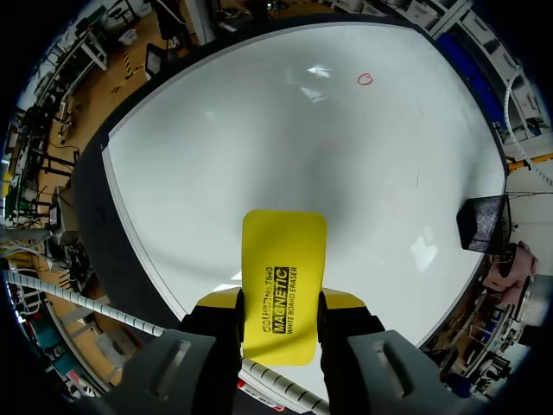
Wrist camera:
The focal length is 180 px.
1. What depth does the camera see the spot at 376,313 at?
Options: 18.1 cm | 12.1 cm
18.1 cm
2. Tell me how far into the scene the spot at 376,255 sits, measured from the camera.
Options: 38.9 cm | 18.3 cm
18.3 cm
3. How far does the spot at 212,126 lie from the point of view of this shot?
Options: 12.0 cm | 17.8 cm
17.8 cm
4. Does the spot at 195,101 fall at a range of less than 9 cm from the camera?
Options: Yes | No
No
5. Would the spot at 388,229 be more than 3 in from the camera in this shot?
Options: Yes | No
Yes
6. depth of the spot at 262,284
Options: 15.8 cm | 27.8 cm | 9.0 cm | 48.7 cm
9.0 cm
